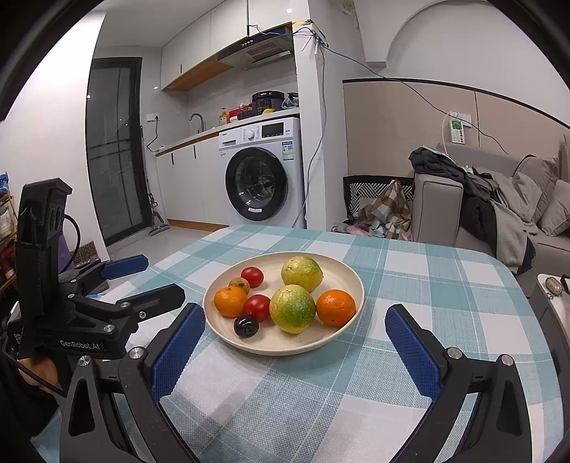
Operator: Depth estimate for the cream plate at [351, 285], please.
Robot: 273 mm.
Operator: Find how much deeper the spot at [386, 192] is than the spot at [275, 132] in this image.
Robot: 288 mm.
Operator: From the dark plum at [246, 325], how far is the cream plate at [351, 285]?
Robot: 141 mm.
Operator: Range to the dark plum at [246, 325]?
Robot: 211 mm.
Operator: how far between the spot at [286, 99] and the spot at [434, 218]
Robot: 1056 mm.
